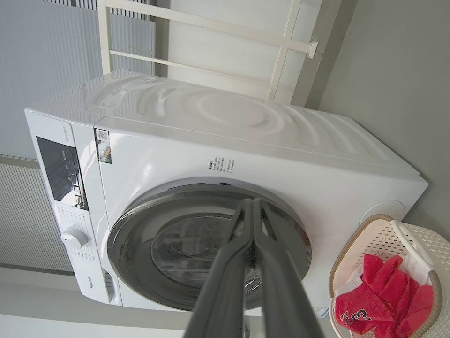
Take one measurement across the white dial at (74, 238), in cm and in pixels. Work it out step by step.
Real size ≈ 5.5 cm
Edge pixels: (66, 229), (81, 247)
Size in the image = sqrt((81 - 66)^2 + (247 - 229)^2) = 23 px
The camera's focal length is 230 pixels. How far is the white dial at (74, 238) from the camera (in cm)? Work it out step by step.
Distance from the camera = focal length * real size / size in the image = 230 * 5.5 / 23 = 55.0 cm
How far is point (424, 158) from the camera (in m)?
0.517
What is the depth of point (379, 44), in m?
0.740
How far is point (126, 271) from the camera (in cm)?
53.5
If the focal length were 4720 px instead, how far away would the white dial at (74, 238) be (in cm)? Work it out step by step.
Distance from the camera = focal length * real size / size in the image = 4720 * 5.5 / 23 = 1128.7 cm
